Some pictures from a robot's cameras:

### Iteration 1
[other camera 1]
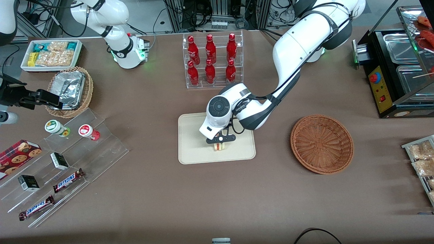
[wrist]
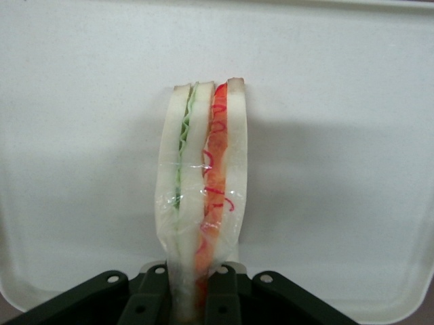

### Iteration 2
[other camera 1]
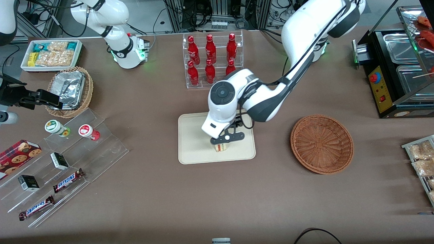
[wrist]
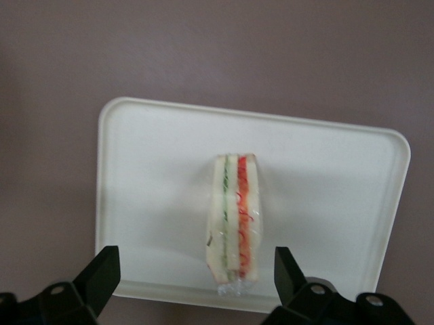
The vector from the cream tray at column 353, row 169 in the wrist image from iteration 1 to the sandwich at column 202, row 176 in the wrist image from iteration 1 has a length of 13.8 centimetres.
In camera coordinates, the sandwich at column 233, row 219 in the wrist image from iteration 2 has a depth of 27.4 centimetres.
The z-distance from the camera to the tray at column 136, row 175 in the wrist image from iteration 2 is 33.5 centimetres.
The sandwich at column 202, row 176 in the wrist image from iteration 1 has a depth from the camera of 13.2 centimetres.
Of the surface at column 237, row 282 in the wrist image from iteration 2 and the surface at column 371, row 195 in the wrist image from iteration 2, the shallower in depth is the surface at column 237, row 282 in the wrist image from iteration 2.
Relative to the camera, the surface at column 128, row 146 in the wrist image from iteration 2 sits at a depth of 32.8 centimetres.
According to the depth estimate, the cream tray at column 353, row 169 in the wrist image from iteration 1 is 20.9 centimetres from the camera.
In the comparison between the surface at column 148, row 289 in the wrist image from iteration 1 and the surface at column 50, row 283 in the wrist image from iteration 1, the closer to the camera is the surface at column 148, row 289 in the wrist image from iteration 1.
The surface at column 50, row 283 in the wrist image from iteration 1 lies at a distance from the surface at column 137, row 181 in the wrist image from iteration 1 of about 13.3 centimetres.
